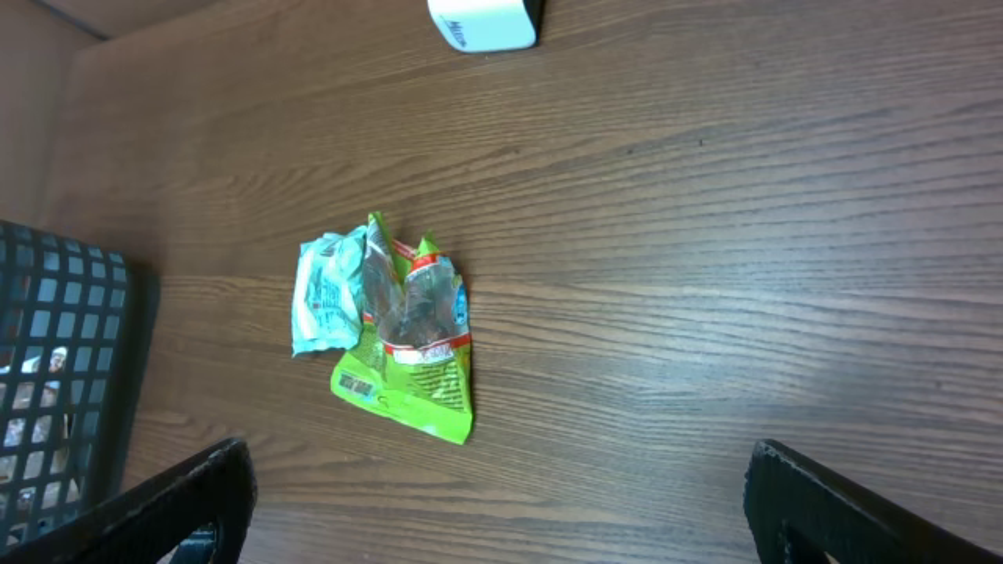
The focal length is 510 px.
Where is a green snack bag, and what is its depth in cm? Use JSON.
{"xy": [401, 375], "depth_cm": 41.0}
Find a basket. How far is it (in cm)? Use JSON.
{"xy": [79, 296], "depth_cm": 54.8}
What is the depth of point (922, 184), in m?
0.311
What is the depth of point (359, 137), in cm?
53.0
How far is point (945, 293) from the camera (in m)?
0.298
